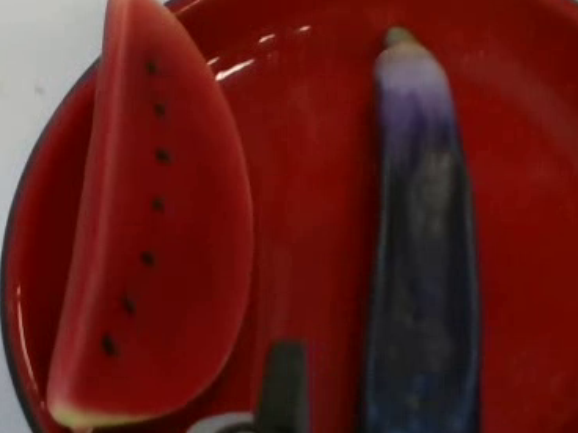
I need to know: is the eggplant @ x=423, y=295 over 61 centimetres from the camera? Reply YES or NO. NO
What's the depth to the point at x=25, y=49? 41.9 centimetres
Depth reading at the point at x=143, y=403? 28.4 centimetres
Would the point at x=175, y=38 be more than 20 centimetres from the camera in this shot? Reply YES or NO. YES
